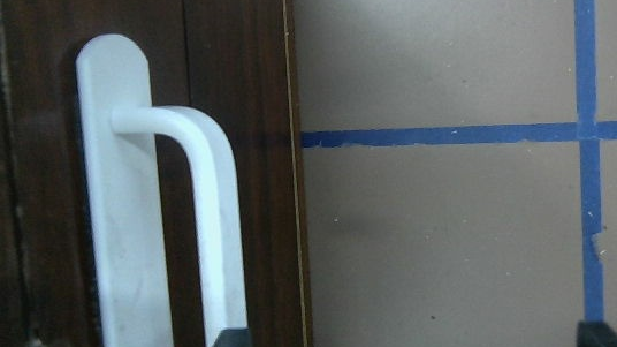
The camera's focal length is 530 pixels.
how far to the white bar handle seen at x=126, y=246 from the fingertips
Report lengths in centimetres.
8.8
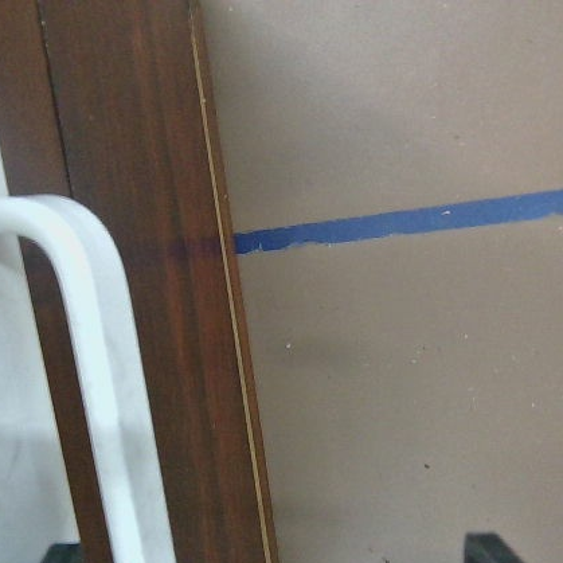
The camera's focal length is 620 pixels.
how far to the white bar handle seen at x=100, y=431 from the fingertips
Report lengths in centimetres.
6.5
